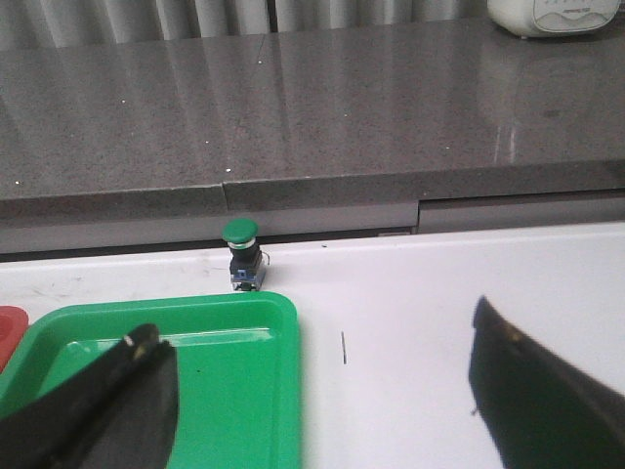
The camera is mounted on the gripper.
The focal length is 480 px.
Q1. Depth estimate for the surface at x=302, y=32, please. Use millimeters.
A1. 1000 mm

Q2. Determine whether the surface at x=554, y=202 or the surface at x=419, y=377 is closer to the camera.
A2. the surface at x=419, y=377

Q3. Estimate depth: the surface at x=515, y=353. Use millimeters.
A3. 93 mm

